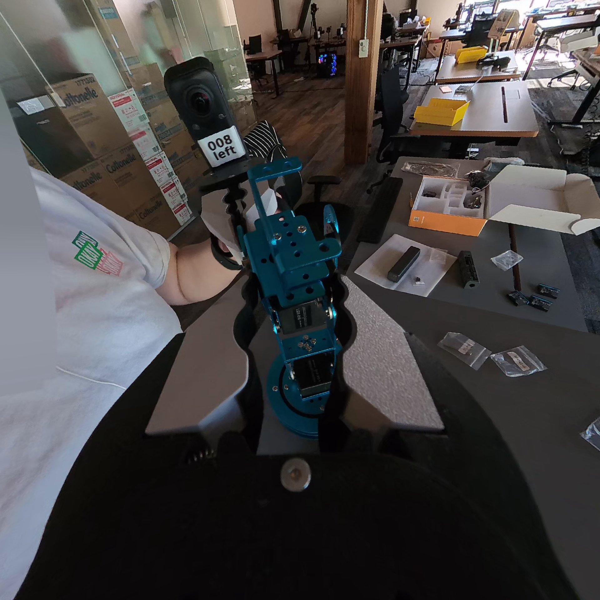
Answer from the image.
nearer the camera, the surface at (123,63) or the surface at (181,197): the surface at (123,63)
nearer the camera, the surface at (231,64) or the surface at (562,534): the surface at (562,534)
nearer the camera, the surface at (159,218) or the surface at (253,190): the surface at (253,190)
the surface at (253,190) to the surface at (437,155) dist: 8.2 feet
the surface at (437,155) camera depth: 6.8 feet
